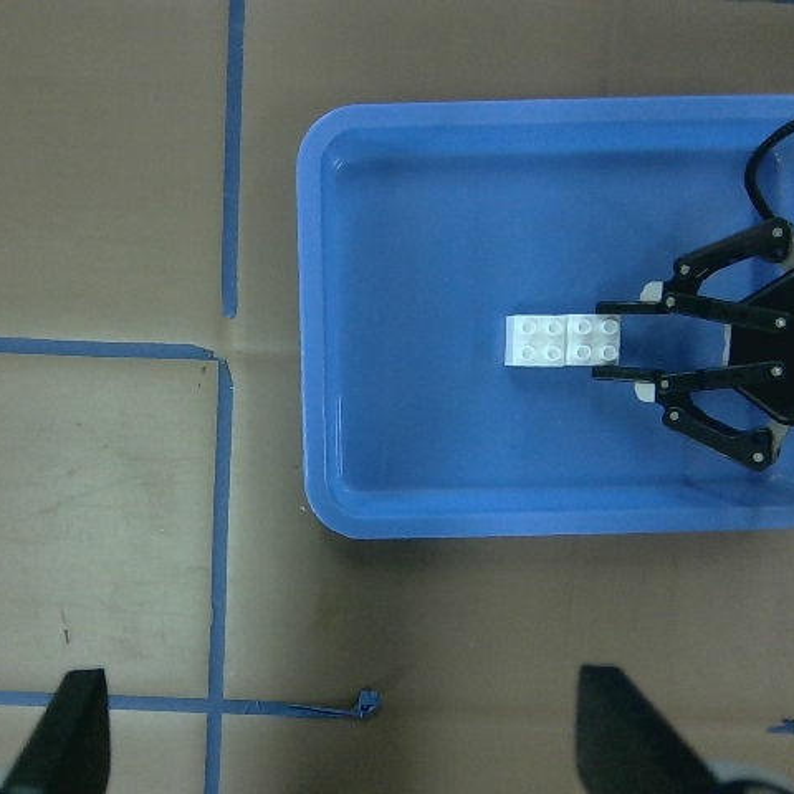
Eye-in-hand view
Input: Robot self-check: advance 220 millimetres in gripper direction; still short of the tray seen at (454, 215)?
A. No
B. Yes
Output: B
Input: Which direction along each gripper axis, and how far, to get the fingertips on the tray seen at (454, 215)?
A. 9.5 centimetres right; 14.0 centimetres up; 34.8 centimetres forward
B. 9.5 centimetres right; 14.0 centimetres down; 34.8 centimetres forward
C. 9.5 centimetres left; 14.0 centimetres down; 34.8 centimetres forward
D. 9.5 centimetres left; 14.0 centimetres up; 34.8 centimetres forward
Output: A
